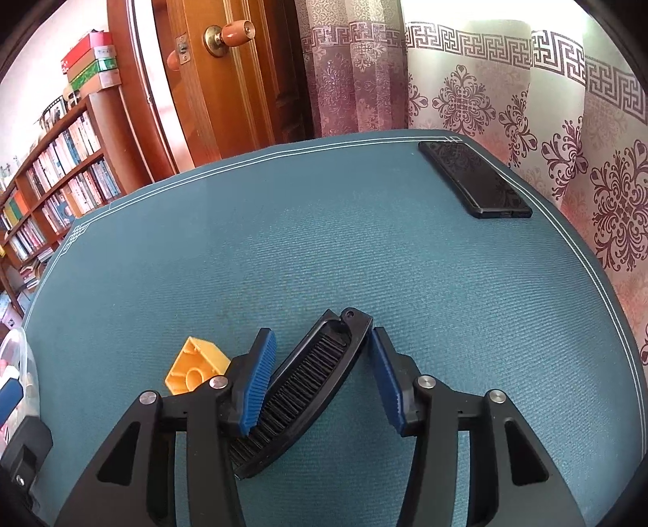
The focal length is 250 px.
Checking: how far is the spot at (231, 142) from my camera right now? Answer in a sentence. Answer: The camera is separated from the spot at (231, 142) by 40.1 centimeters.
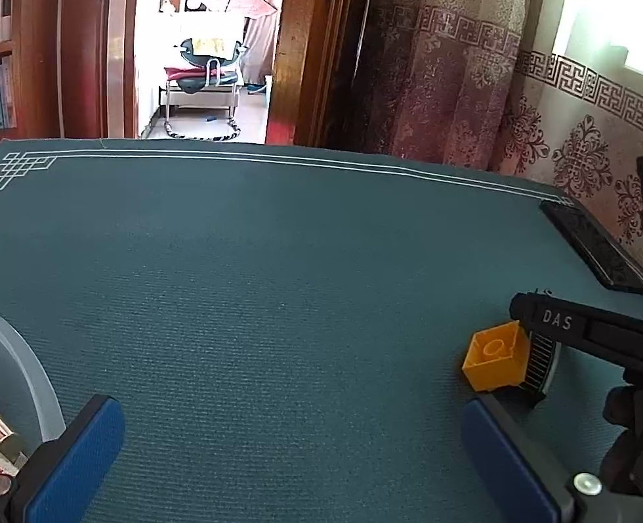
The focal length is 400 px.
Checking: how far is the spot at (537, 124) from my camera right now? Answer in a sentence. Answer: The camera is separated from the spot at (537, 124) by 49.0 centimeters.
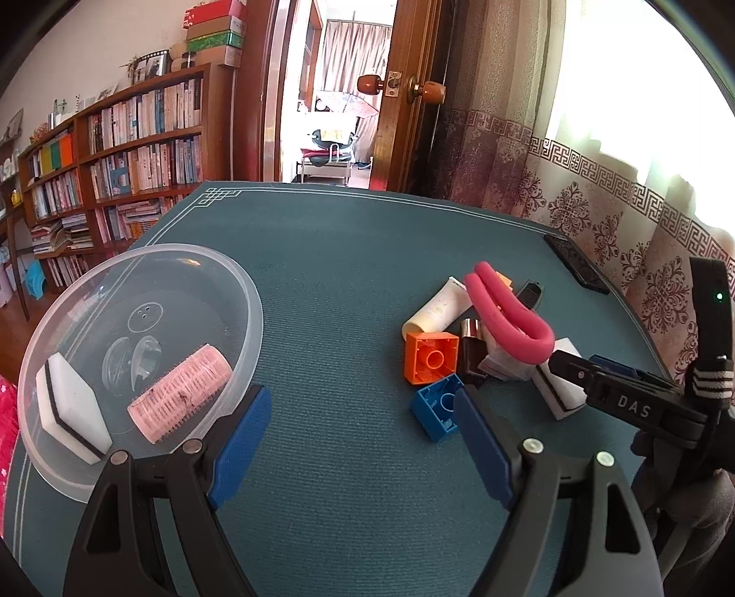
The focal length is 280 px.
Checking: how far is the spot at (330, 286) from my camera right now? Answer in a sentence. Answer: The camera is separated from the spot at (330, 286) by 25.5 centimeters.
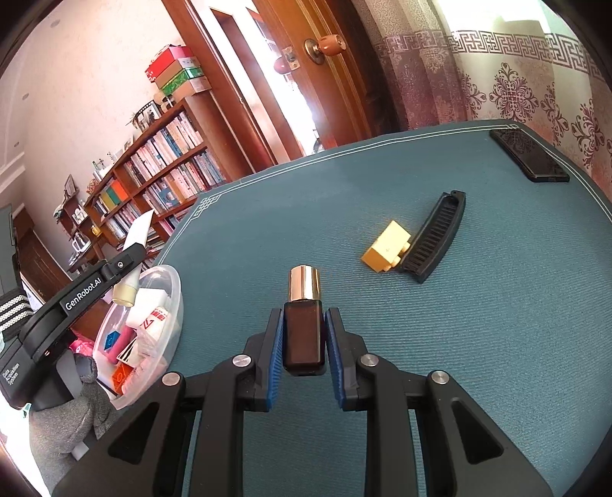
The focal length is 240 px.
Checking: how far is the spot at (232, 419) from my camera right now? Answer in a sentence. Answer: The camera is separated from the spot at (232, 419) by 5.1 centimeters.
